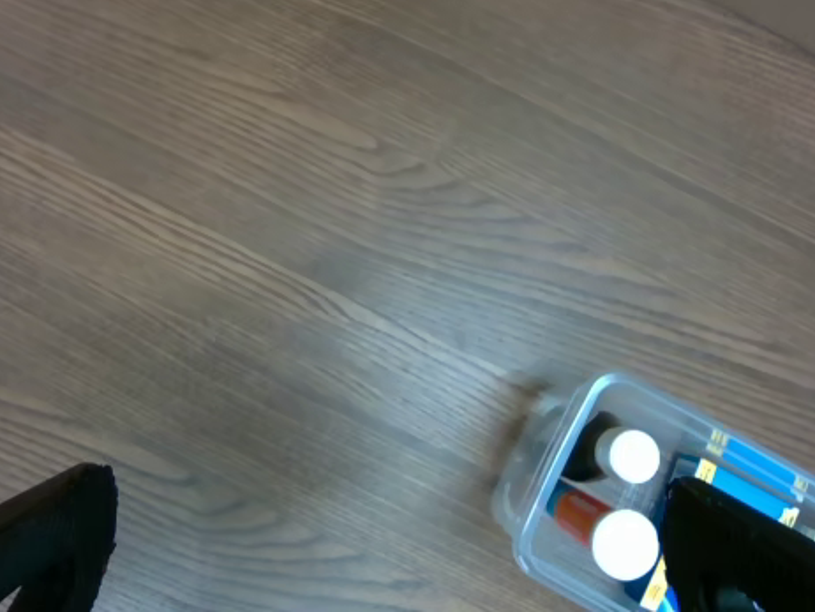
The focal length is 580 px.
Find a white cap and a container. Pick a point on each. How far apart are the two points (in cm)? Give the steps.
White cap: at (625, 540), depth ≈ 29.1 cm
Container: at (778, 478), depth ≈ 35.8 cm
Gap in the image plane ≈ 12.6 cm
Depth gap = 35.8 − 29.1 = 6.7 cm
Distance = √(gap in the image plane² + depth gap²) = √(12.6² + 6.7²) = 14.3 cm
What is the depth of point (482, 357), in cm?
43.5
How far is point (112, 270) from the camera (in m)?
0.414
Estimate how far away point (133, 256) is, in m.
0.417
